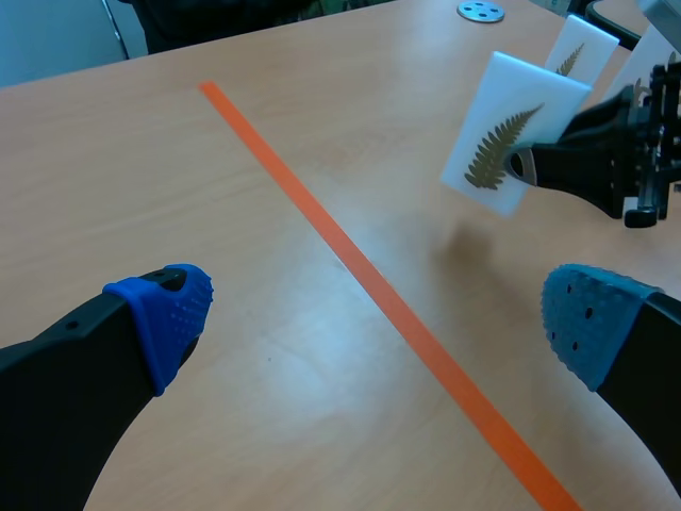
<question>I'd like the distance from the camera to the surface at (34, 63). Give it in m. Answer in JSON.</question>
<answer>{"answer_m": 0.85}</answer>
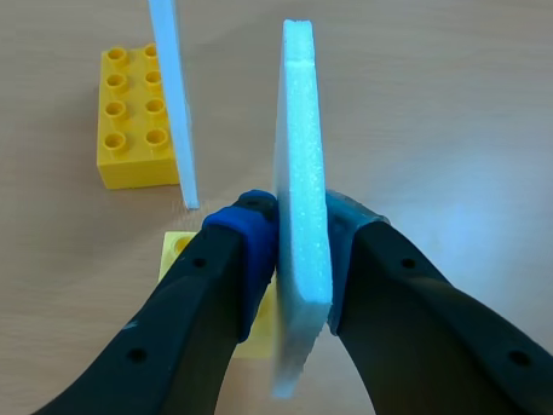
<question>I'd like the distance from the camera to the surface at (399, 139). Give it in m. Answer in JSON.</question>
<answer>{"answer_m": 0.22}</answer>
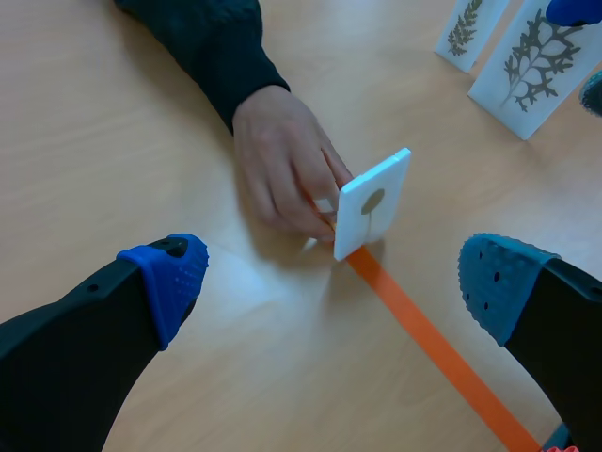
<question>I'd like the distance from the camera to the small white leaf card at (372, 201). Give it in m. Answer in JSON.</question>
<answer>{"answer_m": 0.24}</answer>
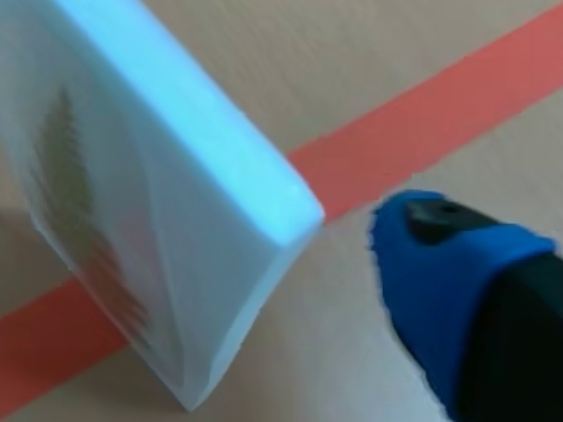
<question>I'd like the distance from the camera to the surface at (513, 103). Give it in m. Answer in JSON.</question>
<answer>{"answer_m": 0.19}</answer>
